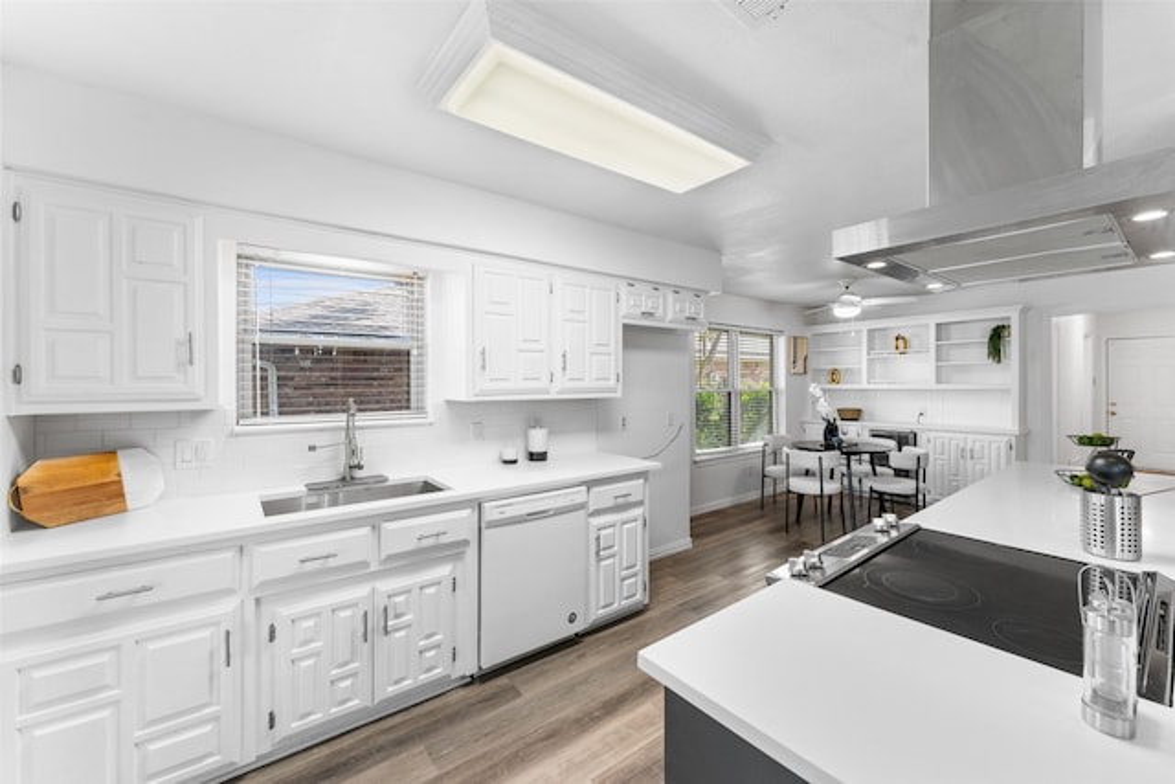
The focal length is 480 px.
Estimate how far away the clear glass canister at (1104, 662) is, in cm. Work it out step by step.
Endpoints: (1108, 567), (1112, 737)
Physical span ≈ 27.1 cm
Apparent span = √((1112 − 1108)² + (737 − 567)²) = 170 px
Depth = focal length × physical span ÷ apparent span = 480 × 27.1 ÷ 170 = 76.5 cm
